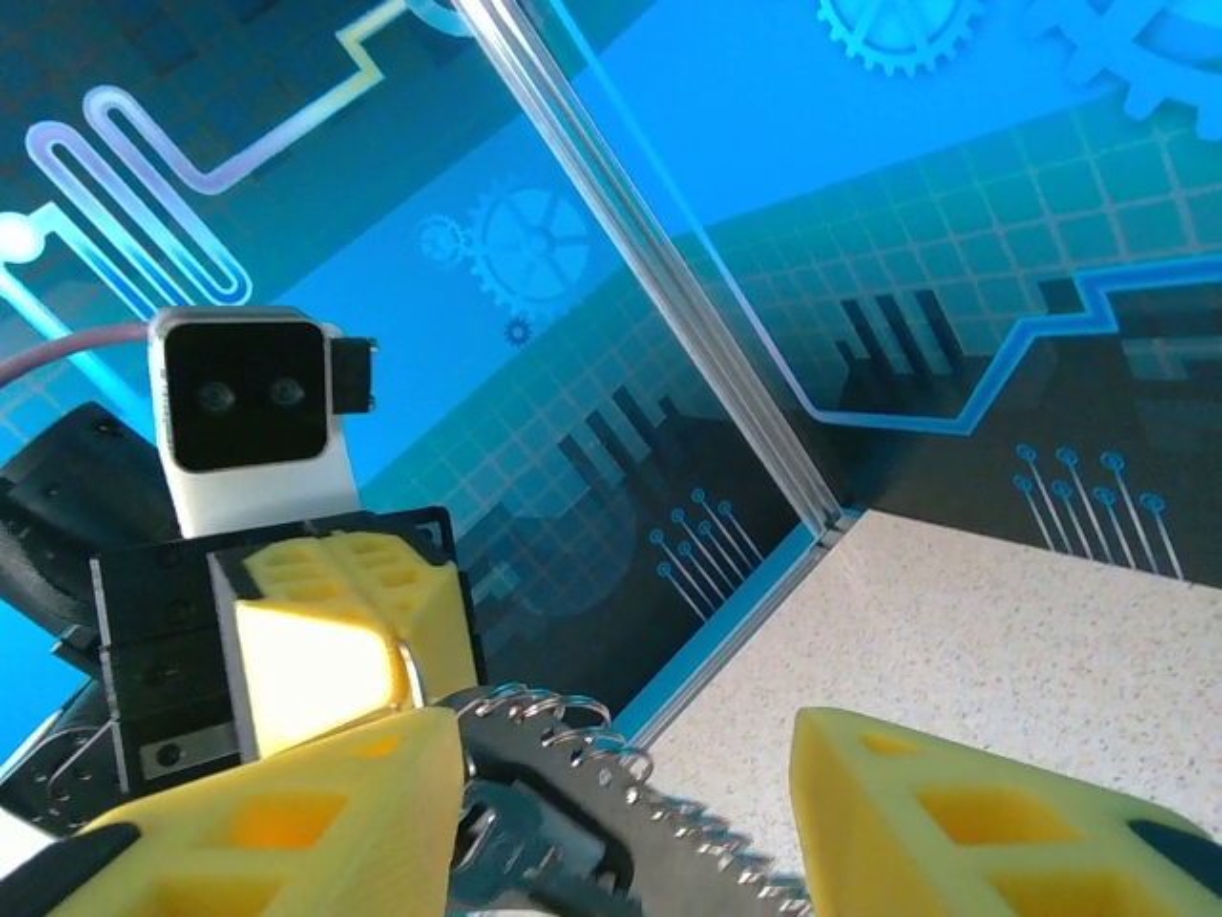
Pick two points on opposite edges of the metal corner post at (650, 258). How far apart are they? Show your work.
True span ≈ 5.3 cm
Endpoints: (632, 270), (672, 244)
Span in the image = √((672 - 632)² + (270 - 244)²) = 48 px
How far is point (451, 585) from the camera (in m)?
0.176
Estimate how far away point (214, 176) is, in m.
0.670
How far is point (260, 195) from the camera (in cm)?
68.8
